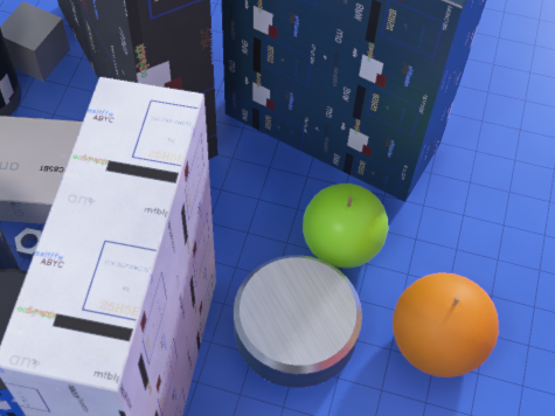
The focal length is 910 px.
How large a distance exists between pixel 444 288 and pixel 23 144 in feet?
1.048

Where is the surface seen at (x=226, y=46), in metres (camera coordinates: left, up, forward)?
(0.037, 0.116, 0.648)

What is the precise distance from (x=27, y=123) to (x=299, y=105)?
0.670 feet

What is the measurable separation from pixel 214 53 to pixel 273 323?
0.263 meters

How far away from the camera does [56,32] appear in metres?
0.719

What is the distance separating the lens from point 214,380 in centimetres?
61.0

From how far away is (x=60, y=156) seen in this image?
65.9cm

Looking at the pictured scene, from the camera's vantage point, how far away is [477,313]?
57.5 cm

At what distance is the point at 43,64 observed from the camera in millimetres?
722

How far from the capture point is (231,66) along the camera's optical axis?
0.663 m

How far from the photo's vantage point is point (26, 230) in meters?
0.651

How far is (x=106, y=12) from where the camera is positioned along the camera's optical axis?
1.909 feet

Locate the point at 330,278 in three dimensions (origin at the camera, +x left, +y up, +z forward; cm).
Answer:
(-3.5, -4.7, 61.2)

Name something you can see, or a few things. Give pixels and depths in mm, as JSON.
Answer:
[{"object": "nut", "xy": [23, 240], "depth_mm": 653}, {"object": "cube", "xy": [35, 40], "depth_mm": 705}, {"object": "box", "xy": [351, 28], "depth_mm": 564}]
